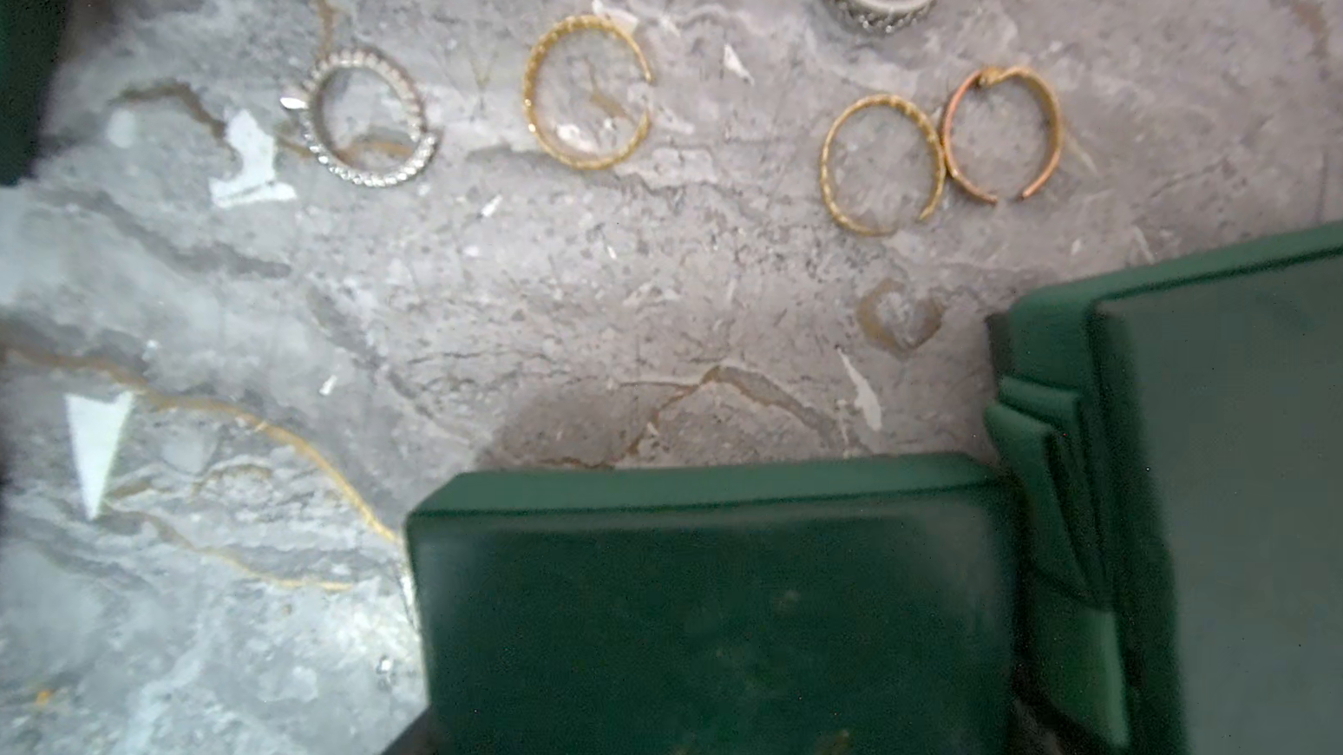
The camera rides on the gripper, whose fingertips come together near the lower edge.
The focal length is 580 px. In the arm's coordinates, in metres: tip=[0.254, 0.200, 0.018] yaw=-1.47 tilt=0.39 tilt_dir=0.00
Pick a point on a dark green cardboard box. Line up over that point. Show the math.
Dark green cardboard box: pixel (1296, 426)
Where the gripper would land: (741, 678)
Gap right in the picture: about 0.062 m
Gap up in the picture: about 0.048 m
Picture right, in the arm's axes = (cos(yaw), sin(yaw)) = (cos(-1.47), sin(-1.47)) = (0.101, -0.995)
Picture up, in the arm's axes = (-sin(yaw), cos(yaw)) = (0.995, 0.101)
Move = gap right * picture right + gap up * picture up = 0.062 * (0.101, -0.995) + 0.048 * (0.995, 0.101) = (0.054, -0.057) m
Target = tip + move = (0.254, 0.200) + (0.054, -0.057) = (0.308, 0.143) m
Distance to move = sqrt(0.054^2 + (-0.057)^2) = 0.079 m
Lined up before moving (within 0.02 m)? 0.079 >= 0.02, so no
